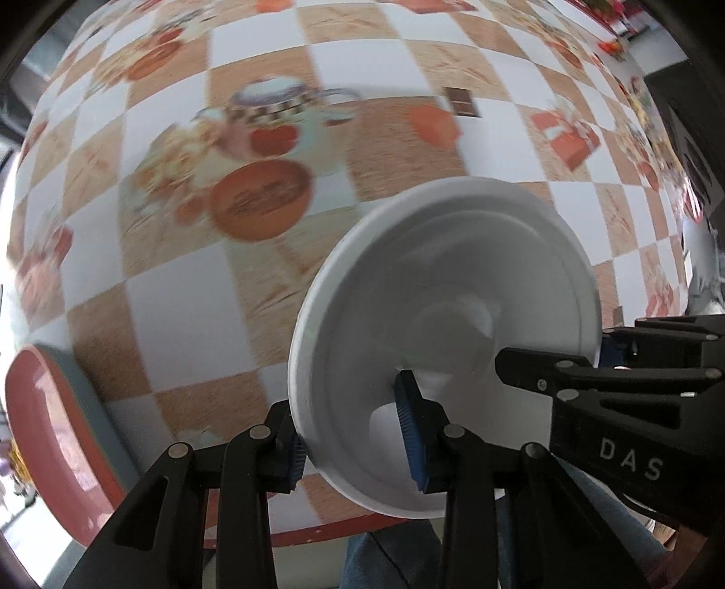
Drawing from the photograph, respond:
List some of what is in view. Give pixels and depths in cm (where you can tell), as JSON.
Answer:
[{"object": "white bowl", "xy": [453, 317]}, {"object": "table", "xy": [385, 135], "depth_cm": 15.6}]

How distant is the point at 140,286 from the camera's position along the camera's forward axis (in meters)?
0.14

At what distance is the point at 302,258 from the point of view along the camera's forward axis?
0.496 ft

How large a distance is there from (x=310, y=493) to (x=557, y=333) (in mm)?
177

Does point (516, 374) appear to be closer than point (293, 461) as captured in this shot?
No

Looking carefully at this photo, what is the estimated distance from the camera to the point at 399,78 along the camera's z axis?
0.16 m

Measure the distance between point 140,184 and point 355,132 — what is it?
15.2 centimetres

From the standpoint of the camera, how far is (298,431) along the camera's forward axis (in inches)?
3.31

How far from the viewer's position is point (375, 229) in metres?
0.09

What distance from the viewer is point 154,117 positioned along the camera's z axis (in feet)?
0.44

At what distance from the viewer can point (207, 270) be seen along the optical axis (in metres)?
0.14

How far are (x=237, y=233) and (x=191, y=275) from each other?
0.04m

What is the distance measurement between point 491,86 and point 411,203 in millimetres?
219

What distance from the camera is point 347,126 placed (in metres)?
0.15

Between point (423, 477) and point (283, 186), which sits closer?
point (423, 477)

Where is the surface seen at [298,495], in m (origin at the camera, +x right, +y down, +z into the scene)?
(-0.039, 0.126, 0.155)

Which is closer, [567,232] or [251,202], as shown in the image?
[567,232]

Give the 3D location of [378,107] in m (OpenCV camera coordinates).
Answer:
(0.015, -0.137, 0.155)
